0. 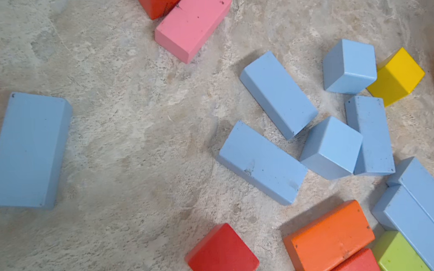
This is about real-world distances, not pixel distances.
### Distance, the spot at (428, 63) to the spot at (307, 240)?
0.211 metres

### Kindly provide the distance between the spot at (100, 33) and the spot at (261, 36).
0.118 metres

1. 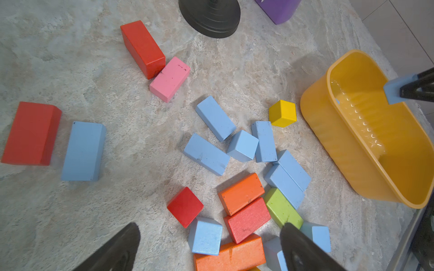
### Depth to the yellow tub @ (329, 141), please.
0.253 metres

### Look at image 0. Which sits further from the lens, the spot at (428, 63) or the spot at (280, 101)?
the spot at (428, 63)

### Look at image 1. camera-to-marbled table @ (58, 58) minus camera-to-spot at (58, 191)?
0.028 metres

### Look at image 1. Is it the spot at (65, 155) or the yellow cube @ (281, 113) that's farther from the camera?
the yellow cube @ (281, 113)

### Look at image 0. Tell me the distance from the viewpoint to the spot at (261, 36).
0.226 metres

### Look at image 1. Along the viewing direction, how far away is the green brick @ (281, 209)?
0.208 metres

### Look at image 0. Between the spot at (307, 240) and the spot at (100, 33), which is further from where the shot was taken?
the spot at (100, 33)

